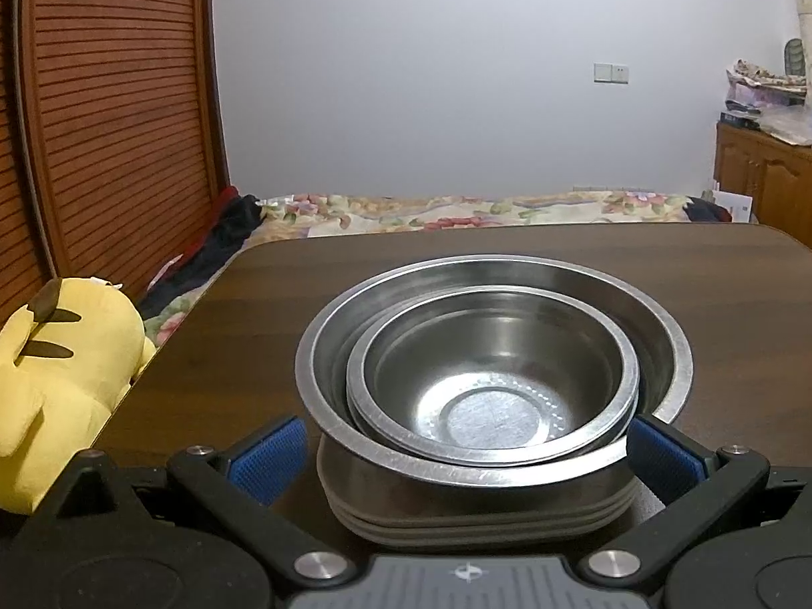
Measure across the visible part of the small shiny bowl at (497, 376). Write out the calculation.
True size ≈ 13.0 cm
Opposite edges: (346, 375), (639, 375)
Apparent size = 639 - 346 = 293 px
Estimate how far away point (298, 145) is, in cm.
209.4
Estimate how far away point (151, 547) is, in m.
0.054
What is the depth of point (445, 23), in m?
1.903
